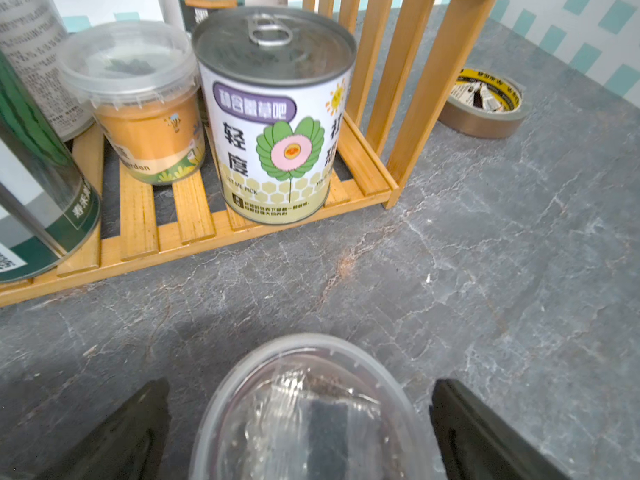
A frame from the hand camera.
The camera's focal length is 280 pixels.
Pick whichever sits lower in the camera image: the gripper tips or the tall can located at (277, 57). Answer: The gripper tips
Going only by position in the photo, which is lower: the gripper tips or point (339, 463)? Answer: Point (339, 463)
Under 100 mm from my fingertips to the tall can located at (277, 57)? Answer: No
